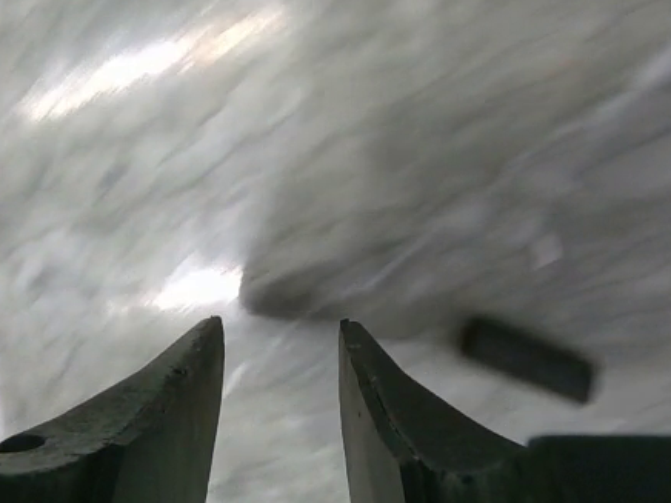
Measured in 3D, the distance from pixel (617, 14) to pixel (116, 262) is 5.1 inches.
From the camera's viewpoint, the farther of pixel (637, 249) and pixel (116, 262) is pixel (116, 262).
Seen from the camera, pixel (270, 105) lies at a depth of 5.4 inches.
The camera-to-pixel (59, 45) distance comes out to 5.5 inches.
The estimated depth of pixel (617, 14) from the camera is 4.7 inches.
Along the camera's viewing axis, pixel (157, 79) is 5.5 inches out.
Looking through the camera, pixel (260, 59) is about 5.3 inches away.
